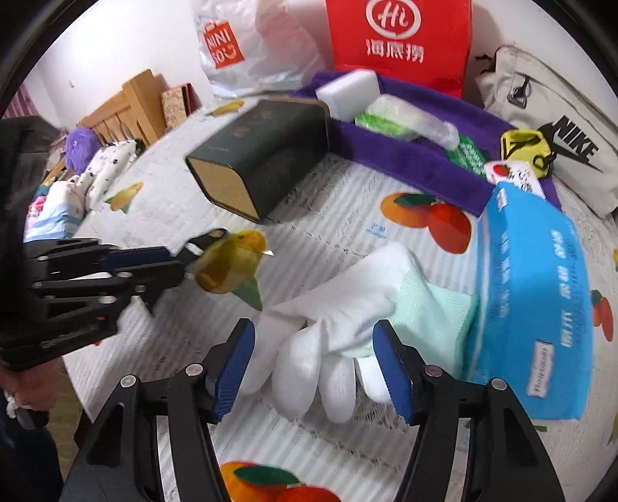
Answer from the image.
Q: Checking: how far is pixel 357,72 from my camera right now?
A: 226 millimeters.
Q: How far from the camera would you say pixel 168,206 is?
A: 230 millimeters.
Q: Say the depth of pixel 331,177.
A: 218 millimeters.
Q: What's the range from the camera to pixel 253,78?
A: 317 millimeters.
Q: Say the depth of pixel 115,237.
A: 219 millimeters.
Q: pixel 238,130 or pixel 259,463 nearer to camera
A: Pixel 259,463.
